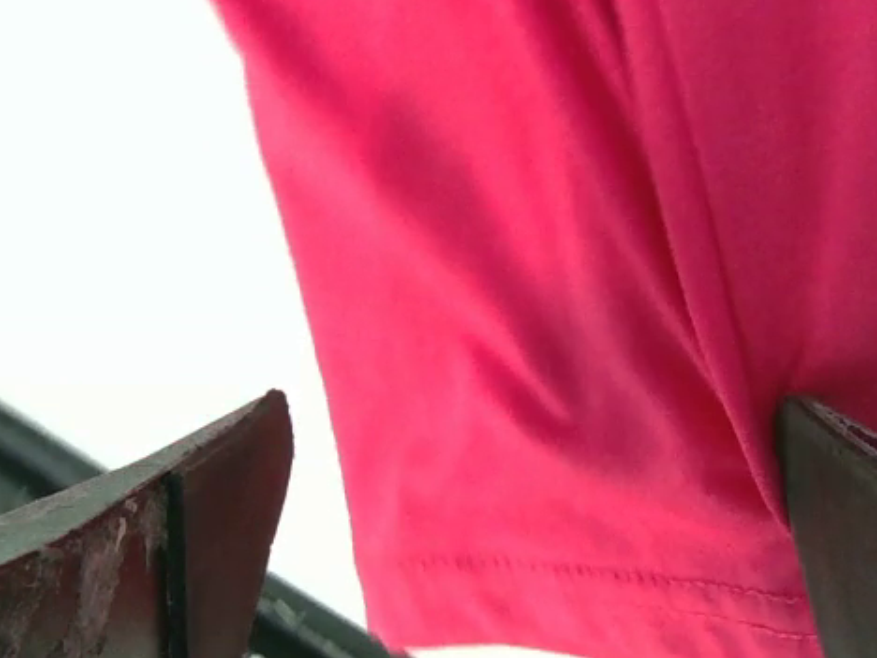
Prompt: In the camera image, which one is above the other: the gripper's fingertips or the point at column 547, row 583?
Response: The gripper's fingertips

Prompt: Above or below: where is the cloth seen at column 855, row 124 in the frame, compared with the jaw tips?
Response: Above

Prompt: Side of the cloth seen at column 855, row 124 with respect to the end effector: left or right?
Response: Right

